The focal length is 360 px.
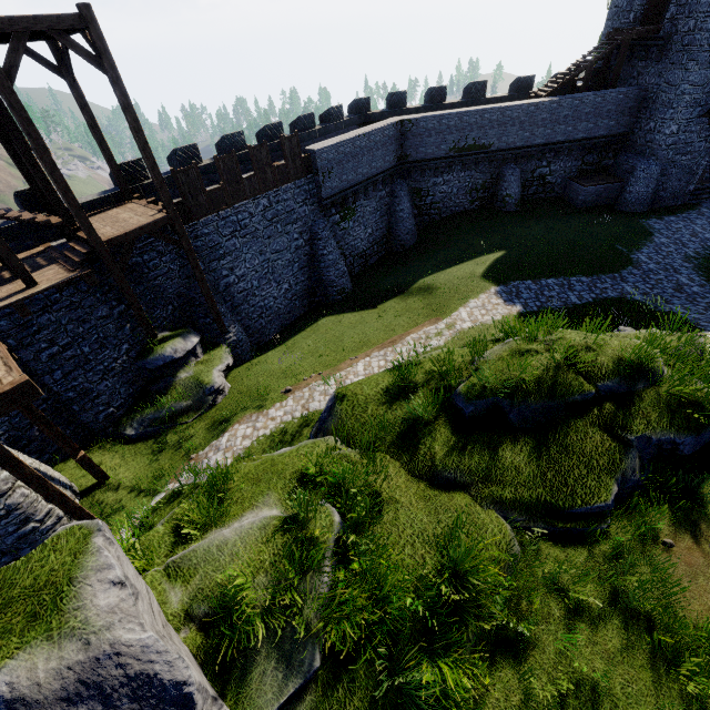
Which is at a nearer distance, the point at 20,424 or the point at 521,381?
the point at 521,381

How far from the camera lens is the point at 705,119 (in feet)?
73.3

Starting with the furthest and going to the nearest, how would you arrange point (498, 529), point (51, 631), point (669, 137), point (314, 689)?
1. point (669, 137)
2. point (498, 529)
3. point (314, 689)
4. point (51, 631)

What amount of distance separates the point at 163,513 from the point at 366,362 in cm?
979

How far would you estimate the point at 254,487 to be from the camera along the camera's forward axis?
6.55 metres

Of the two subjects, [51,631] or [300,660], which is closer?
[51,631]

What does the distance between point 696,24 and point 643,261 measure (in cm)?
1395

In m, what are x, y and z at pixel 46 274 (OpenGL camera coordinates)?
(-11.01, 2.87, -12.65)

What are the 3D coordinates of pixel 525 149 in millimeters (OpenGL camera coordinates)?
(12210, 14755, -25453)

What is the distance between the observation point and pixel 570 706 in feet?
15.1

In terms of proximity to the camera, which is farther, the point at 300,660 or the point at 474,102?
the point at 474,102

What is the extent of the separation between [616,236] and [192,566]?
1075 inches

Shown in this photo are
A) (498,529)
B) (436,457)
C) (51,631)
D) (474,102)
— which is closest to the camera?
(51,631)

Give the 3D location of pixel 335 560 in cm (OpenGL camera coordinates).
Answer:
(-30, -314, -541)

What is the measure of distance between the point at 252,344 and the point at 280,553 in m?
16.3

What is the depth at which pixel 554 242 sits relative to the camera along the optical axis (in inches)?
887

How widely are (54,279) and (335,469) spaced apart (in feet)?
40.9

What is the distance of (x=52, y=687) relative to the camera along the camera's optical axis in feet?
9.64

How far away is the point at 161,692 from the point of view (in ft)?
11.1

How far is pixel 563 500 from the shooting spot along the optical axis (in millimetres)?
6078

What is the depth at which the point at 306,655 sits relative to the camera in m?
4.62

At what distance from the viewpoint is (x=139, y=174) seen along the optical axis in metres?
17.0

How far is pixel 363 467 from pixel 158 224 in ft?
42.2
